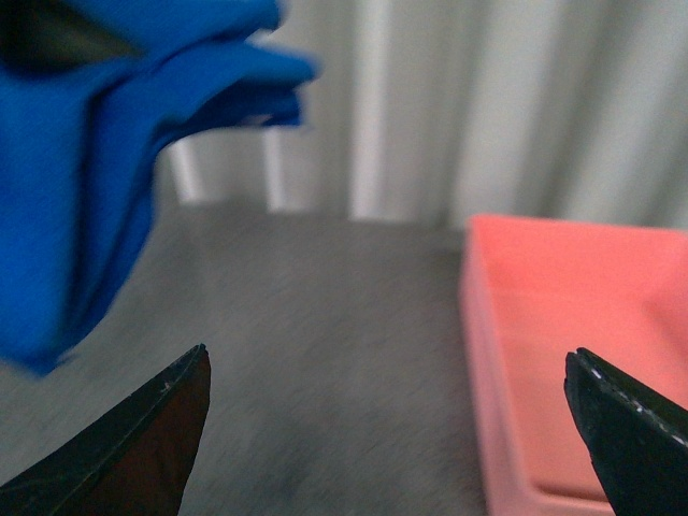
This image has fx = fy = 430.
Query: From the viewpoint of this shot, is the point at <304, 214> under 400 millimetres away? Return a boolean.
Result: false
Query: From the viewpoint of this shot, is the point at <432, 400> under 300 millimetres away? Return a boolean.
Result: false
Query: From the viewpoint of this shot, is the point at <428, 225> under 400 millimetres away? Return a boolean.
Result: false
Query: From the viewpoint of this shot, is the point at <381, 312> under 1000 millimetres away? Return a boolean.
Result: true
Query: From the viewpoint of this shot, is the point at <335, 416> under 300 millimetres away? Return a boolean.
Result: false
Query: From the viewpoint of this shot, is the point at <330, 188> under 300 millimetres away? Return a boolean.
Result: false
